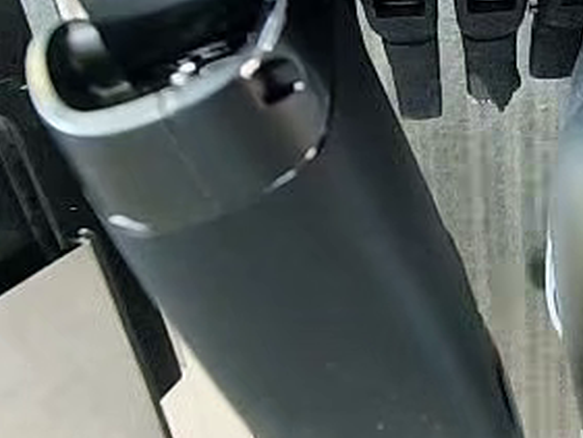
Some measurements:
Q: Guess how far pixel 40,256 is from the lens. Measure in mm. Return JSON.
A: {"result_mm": 489}
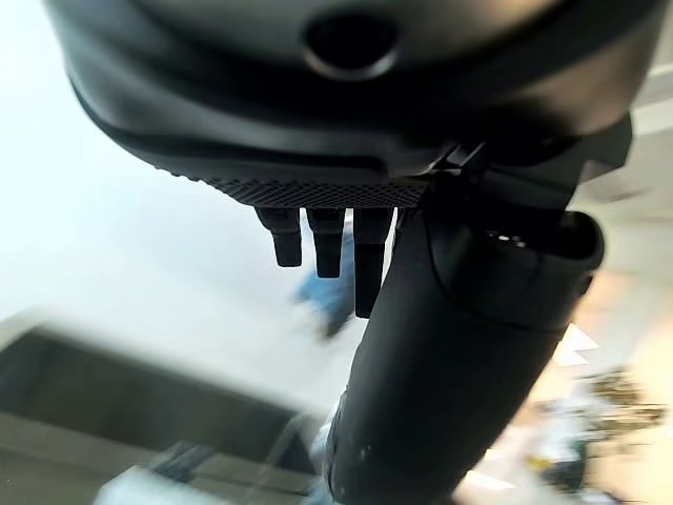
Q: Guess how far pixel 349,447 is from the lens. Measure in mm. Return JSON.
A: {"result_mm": 95}
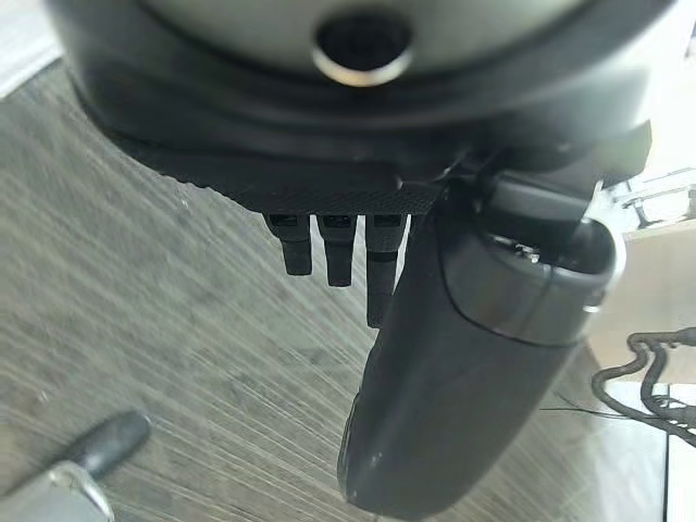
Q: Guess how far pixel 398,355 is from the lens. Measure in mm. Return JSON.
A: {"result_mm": 83}
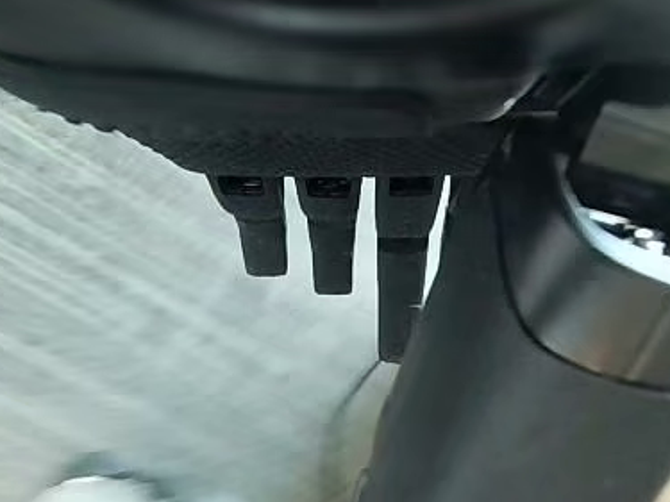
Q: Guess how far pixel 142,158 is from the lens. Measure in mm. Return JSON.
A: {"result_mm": 582}
